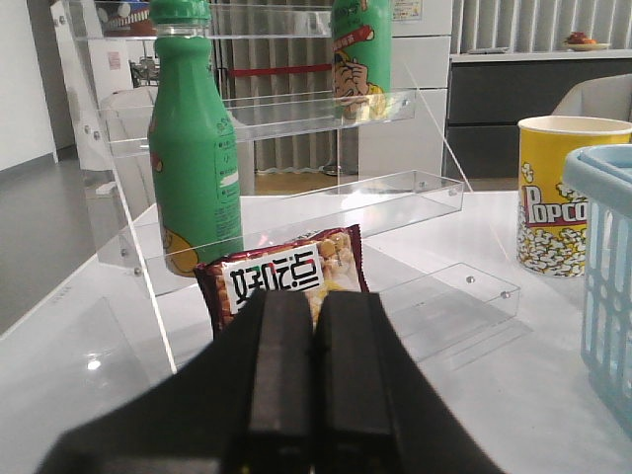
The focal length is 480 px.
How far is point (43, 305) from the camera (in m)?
0.55
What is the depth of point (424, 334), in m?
0.48
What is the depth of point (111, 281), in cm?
60.4
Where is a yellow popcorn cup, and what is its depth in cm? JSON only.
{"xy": [551, 209], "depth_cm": 55.6}
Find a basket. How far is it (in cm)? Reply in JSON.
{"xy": [597, 172], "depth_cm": 32.4}
